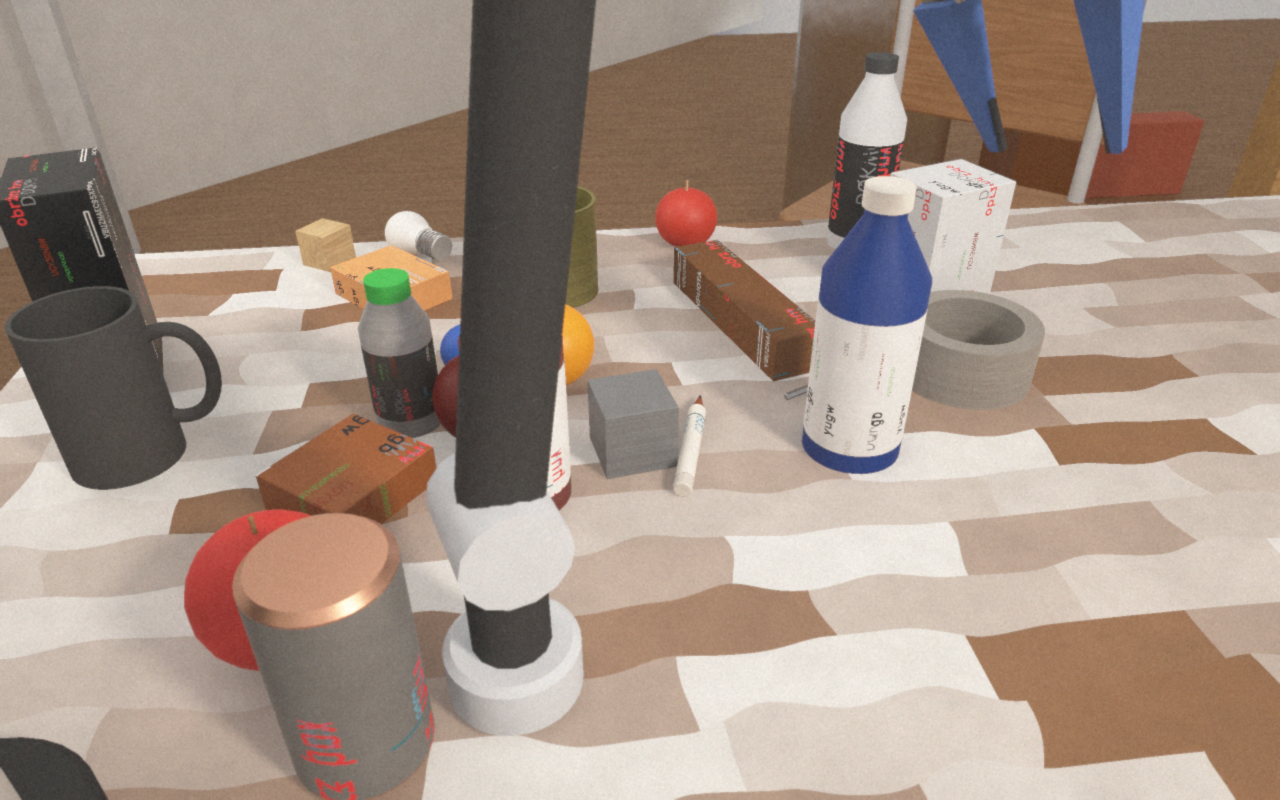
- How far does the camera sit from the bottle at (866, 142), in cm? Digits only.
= 84.8
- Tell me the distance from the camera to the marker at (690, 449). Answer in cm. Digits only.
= 61.5
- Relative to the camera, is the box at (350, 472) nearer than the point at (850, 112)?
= Yes.
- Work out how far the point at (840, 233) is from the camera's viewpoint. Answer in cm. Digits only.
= 90.7
